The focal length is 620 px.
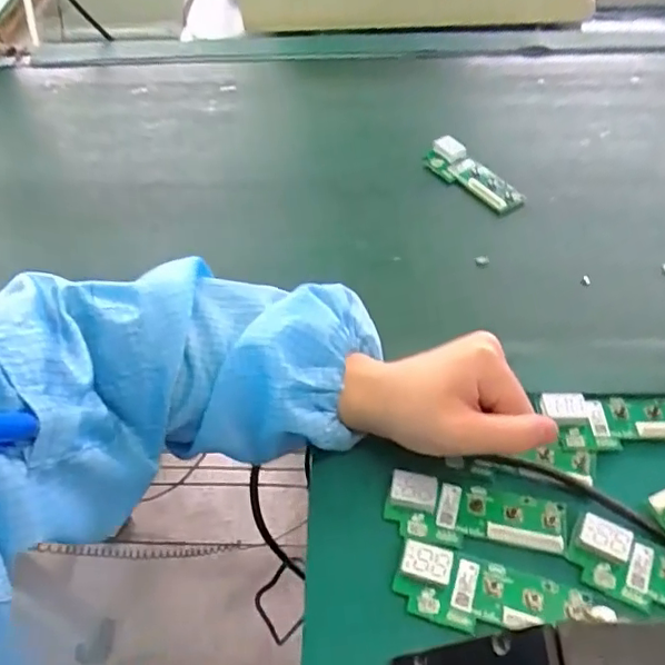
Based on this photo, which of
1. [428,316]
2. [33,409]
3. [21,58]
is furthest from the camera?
[21,58]

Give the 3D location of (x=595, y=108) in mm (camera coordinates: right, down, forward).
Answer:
(258, -220, 610)

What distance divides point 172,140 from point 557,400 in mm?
438

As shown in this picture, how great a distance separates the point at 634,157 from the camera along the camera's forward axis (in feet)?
1.841

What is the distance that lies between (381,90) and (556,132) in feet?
0.566

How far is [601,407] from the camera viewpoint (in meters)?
0.392

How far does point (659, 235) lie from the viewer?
1.638ft

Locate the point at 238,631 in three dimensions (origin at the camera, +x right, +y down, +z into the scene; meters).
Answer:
(-0.139, 0.442, 0.923)

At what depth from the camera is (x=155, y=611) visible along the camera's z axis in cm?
102.4

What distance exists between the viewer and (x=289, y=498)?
74.9 centimetres

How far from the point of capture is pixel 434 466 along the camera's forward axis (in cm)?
37.3

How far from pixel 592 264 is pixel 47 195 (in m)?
0.481

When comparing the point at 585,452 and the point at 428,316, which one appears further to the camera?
the point at 428,316

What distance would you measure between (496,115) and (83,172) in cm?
39.7

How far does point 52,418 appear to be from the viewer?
27.5cm

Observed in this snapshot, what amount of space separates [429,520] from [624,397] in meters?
0.156

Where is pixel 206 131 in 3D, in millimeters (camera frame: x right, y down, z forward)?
(-125, -199, 613)

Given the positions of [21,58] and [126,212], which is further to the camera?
[21,58]

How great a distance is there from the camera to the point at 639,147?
0.571 metres

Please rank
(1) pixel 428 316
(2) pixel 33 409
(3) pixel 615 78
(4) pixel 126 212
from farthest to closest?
(3) pixel 615 78
(4) pixel 126 212
(1) pixel 428 316
(2) pixel 33 409

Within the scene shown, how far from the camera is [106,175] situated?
0.570 meters

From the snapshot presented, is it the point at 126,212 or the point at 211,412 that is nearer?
the point at 211,412

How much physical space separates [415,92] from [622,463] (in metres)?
0.405
